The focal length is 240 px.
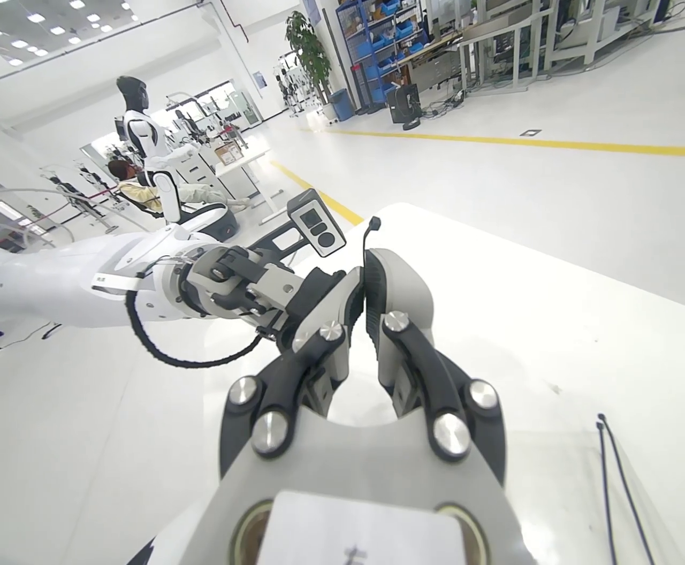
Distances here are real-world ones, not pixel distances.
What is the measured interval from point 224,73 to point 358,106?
10.499 ft

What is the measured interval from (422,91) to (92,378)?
504.7 cm

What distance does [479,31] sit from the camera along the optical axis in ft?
9.41

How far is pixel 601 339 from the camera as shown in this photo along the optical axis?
280mm

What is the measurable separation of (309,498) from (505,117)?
3.20 m

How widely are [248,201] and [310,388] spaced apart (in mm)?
3678

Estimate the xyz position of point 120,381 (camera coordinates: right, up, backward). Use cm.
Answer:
(-166.2, -80.1, -163.5)

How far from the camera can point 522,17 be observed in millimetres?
2597

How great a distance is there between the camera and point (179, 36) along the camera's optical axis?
4721 millimetres

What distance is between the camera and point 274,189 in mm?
3362

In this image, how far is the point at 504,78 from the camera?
3.15 meters

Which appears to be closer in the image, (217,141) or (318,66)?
(217,141)

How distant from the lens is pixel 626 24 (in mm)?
2486

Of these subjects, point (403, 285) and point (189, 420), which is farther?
point (189, 420)

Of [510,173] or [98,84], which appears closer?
[510,173]

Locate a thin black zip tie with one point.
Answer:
(374, 223)

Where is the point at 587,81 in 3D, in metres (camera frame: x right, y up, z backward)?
(2.218, 1.813, -2.354)

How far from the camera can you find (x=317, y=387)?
0.08m
